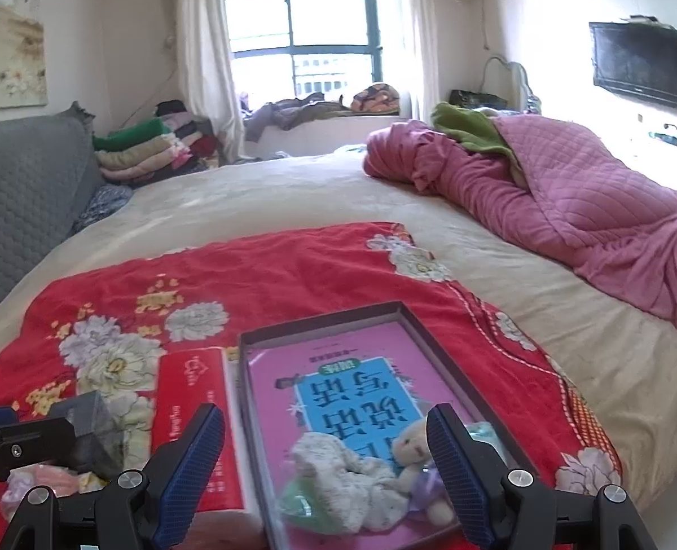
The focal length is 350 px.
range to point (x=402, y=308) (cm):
46.6
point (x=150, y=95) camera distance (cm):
224.8
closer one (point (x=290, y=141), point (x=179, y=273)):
point (x=179, y=273)
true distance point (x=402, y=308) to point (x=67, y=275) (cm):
84.6
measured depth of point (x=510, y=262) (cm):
64.0
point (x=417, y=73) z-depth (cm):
266.5
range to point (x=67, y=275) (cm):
72.3
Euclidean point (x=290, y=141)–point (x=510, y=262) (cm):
256.9
